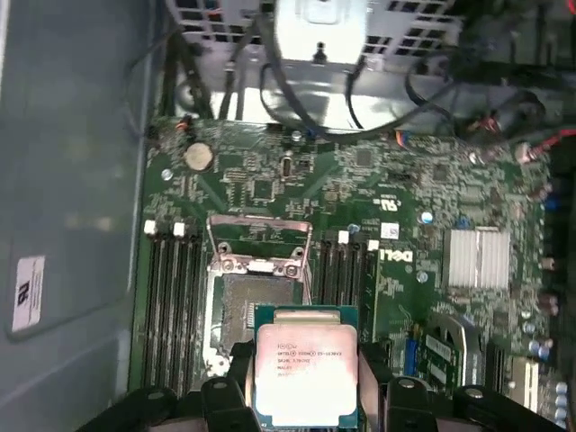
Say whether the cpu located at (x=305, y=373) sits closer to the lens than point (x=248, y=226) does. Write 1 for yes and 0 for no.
1
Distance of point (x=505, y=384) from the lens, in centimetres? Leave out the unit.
26.4
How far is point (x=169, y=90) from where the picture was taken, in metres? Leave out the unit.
0.283
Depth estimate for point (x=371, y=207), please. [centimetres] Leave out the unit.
26.8
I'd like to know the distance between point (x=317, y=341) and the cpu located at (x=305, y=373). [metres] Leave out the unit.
0.013
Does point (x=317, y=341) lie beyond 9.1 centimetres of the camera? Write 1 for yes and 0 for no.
1
